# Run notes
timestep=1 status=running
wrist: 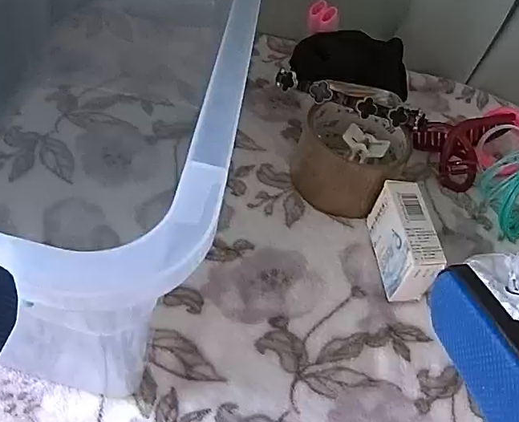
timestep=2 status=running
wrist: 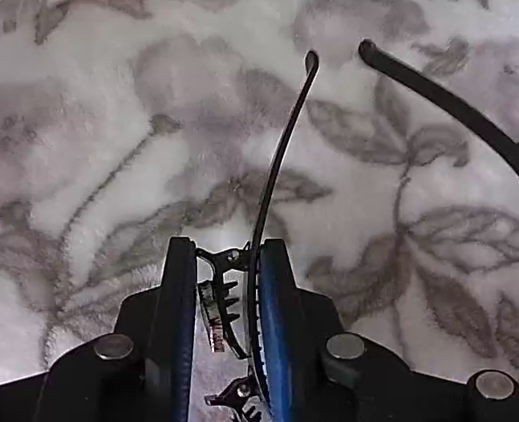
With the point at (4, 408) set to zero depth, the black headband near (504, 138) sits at 4.0 inches.
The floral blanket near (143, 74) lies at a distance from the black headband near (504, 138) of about 5.6 inches.
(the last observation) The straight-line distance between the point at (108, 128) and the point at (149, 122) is 0.6 inches.
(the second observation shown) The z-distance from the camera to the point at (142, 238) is 5.9 inches.
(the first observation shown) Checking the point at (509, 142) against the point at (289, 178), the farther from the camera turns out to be the point at (509, 142).
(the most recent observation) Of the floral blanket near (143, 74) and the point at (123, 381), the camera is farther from the floral blanket near (143, 74).
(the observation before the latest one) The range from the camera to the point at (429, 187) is 15.9 inches.
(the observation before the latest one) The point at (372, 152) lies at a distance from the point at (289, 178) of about 2.7 inches.
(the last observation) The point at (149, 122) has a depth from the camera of 6.6 inches.
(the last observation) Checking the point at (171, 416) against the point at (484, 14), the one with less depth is the point at (171, 416).
